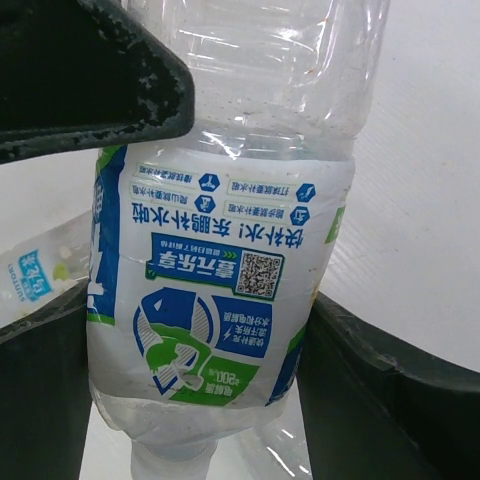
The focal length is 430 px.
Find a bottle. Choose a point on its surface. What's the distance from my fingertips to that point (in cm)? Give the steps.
Where the fingertips would meet: at (197, 291), depth ≈ 14.9 cm
Bottle: at (218, 204), depth ≈ 9.3 cm
Ahead = object depth - fingertip depth = 9.3 - 14.9 = -5.6 cm
Right of the fingertips ≈ 0.5 cm
Down from the fingertips ≈ -2.6 cm
Distance = √(ahead² + right² + down²) = √((-5.6)² + 0.5² + (-2.6)²) = 6.2 cm
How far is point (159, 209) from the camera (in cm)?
9.4
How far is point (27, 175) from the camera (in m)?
0.372
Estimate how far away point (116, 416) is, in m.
0.114
